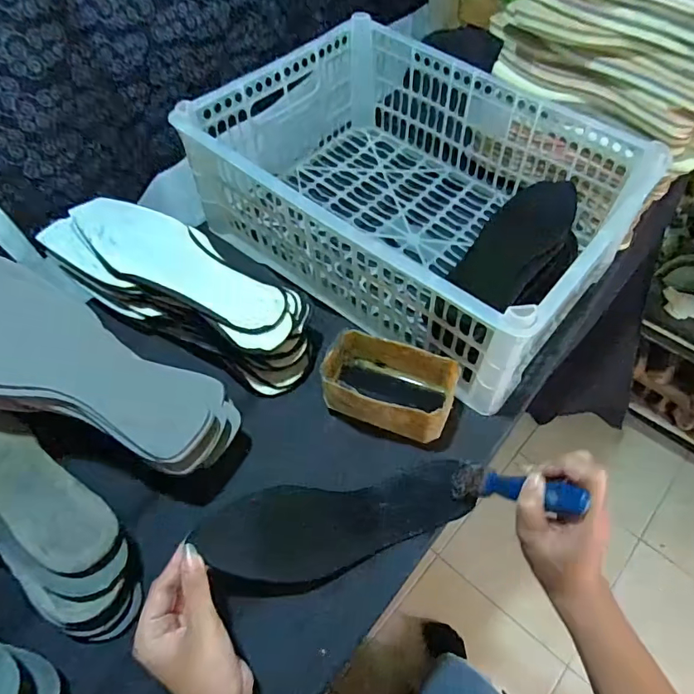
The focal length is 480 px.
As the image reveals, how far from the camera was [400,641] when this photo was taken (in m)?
1.101

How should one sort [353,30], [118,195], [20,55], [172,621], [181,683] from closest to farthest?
[181,683]
[172,621]
[20,55]
[353,30]
[118,195]

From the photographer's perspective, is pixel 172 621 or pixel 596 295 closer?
pixel 172 621

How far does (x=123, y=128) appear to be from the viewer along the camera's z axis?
709 mm

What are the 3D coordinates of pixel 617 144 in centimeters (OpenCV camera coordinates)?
(29.7, -21.7, 51.5)

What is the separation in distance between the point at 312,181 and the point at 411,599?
3.355ft

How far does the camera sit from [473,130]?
63.5 cm

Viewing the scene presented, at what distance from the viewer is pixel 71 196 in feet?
2.206

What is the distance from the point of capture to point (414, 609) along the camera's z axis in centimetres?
114.8

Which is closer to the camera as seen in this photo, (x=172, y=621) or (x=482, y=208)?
(x=172, y=621)

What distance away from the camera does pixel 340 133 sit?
0.748 metres

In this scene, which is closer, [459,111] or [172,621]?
[172,621]

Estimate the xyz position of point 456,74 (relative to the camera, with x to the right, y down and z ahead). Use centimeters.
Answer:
(13.9, -32.7, 60.8)

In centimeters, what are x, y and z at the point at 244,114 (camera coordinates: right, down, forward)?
(-11.3, -26.4, 60.5)

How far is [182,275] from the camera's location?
55.7 centimetres

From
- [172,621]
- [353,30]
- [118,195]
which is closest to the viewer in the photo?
[172,621]

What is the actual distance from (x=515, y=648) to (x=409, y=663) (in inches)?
10.24

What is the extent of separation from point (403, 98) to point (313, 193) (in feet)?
0.604

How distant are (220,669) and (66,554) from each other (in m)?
0.148

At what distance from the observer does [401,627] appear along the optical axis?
3.683 ft

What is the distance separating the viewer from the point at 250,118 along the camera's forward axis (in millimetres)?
615

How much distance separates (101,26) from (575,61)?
0.549 meters

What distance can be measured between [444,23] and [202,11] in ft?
1.835
